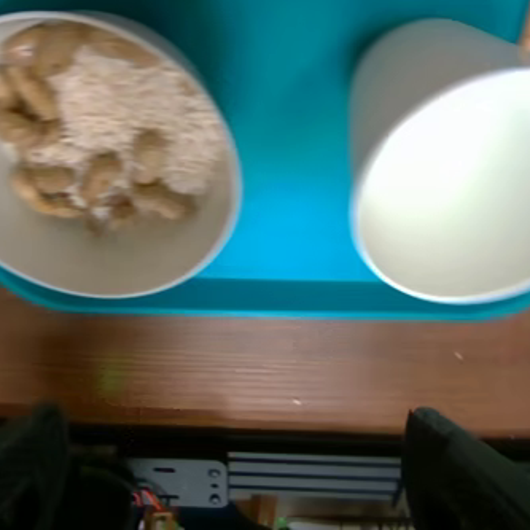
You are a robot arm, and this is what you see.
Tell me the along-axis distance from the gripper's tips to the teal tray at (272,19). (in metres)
0.145
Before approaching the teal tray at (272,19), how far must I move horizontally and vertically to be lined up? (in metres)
0.014 right and 0.063 up
